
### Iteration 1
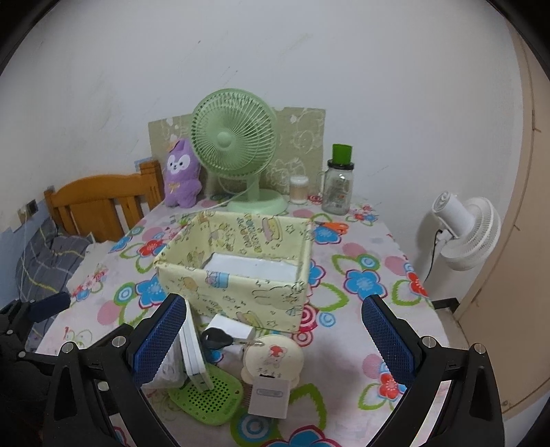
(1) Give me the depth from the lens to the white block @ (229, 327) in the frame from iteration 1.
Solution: Approximately 24.8 cm.
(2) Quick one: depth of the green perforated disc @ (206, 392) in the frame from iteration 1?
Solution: Close to 18.3 cm.

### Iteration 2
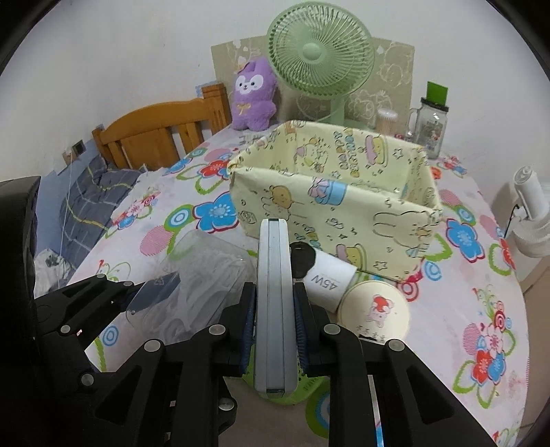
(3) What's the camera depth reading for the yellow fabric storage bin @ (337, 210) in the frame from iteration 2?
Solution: Looks like 16.2 cm.
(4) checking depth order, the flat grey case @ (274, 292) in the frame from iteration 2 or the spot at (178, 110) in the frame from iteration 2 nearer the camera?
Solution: The flat grey case @ (274, 292) in the frame from iteration 2, I think.

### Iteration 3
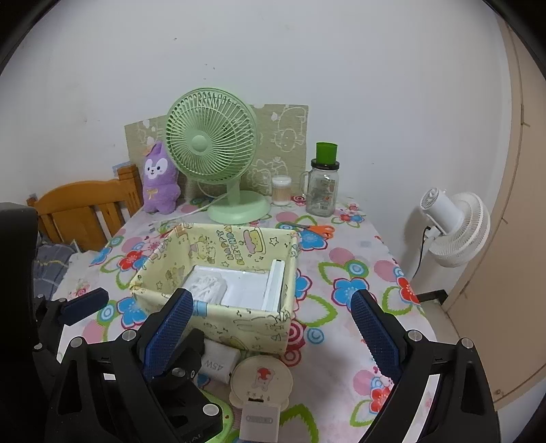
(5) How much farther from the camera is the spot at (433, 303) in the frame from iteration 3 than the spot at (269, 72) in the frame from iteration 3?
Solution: Depth difference is 60.5 cm.

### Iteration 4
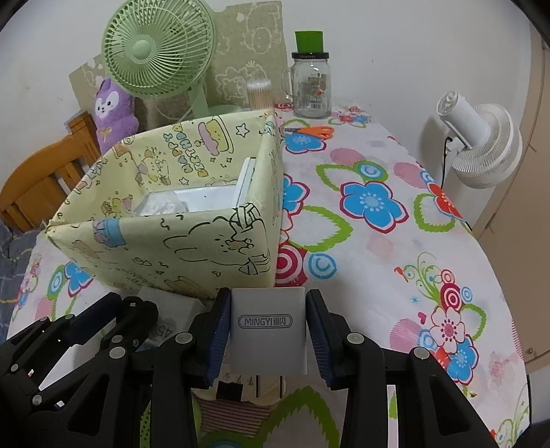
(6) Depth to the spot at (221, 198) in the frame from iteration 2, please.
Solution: Its depth is about 32.3 cm.

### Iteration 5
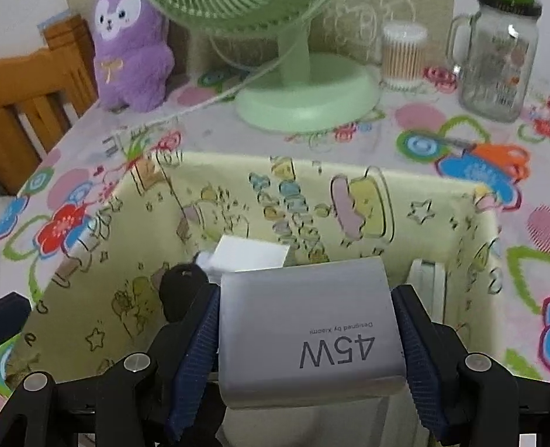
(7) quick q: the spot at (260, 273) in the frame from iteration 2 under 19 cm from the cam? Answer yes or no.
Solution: yes
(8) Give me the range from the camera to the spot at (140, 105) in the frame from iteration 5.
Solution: Around 44.8 cm.

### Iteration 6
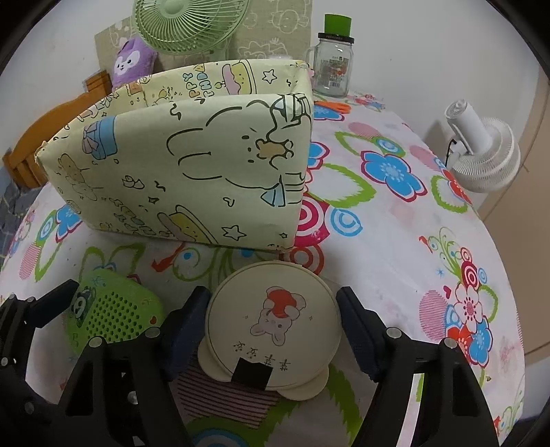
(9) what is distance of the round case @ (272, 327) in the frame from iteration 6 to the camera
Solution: Its depth is about 10.2 cm.
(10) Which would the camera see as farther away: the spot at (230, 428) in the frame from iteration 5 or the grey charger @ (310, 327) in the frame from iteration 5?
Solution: My answer is the spot at (230, 428) in the frame from iteration 5.
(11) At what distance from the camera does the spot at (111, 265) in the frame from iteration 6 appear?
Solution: Looks like 13.0 cm.
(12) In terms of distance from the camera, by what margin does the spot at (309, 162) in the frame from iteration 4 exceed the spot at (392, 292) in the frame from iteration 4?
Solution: I'd say 13.8 cm.
